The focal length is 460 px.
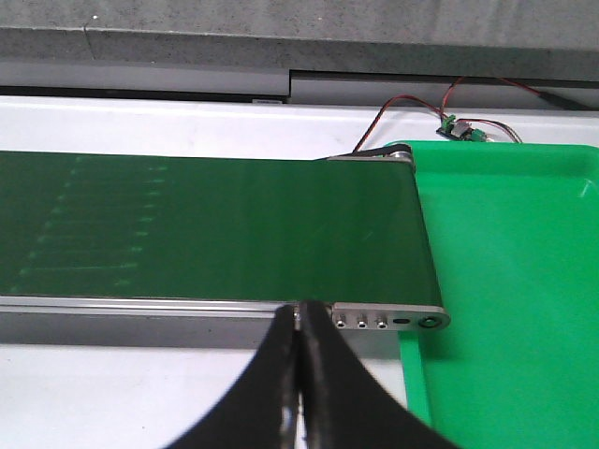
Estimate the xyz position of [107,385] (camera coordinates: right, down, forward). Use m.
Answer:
(-0.138, 0.126, 0.340)

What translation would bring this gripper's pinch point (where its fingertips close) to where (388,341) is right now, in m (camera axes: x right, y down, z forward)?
(0.071, 0.070, 0.251)

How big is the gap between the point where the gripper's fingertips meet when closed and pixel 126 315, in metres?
0.237

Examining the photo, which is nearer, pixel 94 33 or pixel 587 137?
pixel 94 33

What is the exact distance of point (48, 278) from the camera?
0.323 meters

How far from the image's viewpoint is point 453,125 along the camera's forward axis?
54.1 cm

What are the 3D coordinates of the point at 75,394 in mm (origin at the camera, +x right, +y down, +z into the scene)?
(-159, 130, 334)

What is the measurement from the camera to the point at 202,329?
34.9 cm

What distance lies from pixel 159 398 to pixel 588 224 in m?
0.419

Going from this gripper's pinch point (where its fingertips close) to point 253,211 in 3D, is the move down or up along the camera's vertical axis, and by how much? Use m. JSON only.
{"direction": "up", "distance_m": 0.033}

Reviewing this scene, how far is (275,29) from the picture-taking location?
20.41 inches

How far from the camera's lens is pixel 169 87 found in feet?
1.891

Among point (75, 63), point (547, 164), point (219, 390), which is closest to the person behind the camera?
point (219, 390)

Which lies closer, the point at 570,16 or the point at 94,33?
the point at 94,33

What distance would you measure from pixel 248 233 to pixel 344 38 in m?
0.274

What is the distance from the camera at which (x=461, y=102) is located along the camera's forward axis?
22.87 inches

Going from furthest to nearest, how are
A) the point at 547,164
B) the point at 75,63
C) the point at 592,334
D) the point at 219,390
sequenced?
1. the point at 75,63
2. the point at 547,164
3. the point at 592,334
4. the point at 219,390

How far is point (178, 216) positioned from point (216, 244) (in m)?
0.043

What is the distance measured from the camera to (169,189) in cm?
38.3

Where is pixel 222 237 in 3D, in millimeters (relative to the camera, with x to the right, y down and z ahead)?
(-56, 18, 351)

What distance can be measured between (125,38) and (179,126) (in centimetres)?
10.8

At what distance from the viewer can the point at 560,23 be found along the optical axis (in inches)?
21.46

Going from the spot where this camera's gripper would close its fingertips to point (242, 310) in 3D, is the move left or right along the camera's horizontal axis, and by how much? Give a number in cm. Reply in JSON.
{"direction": "left", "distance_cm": 4.0}

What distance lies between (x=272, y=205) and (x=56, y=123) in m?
0.326

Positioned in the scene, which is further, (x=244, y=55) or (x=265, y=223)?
(x=244, y=55)

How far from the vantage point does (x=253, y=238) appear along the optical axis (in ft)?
1.151
